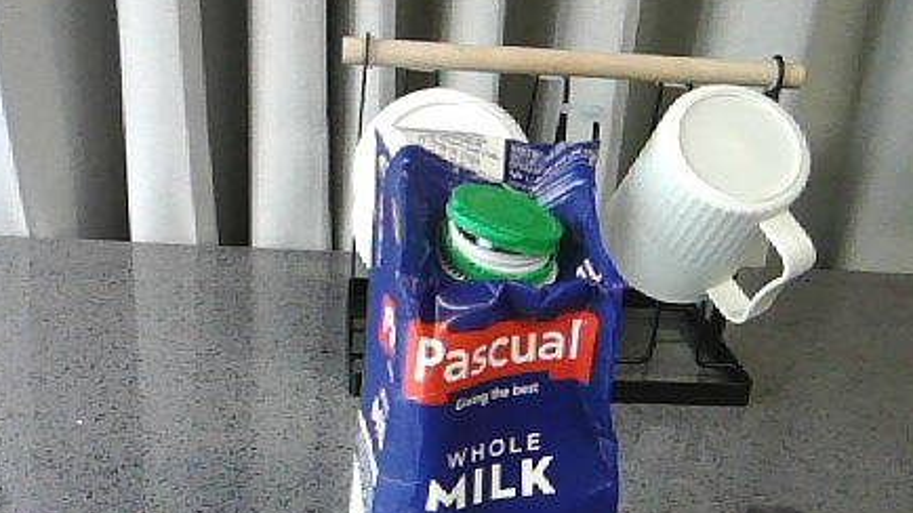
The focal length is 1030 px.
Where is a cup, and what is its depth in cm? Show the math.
Position in the image: (718, 175)
Opposite edges: (664, 301), (788, 115)
Size in pixels = √((788 − 664)² + (301 − 115)²) = 224 px
True size ≈ 11.6 cm
Distance = focal length × true size / size in pixels = 1030 × 11.6 / 224 = 53.3 cm
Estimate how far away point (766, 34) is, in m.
0.694
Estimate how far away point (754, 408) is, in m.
0.580
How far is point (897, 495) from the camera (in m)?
0.511
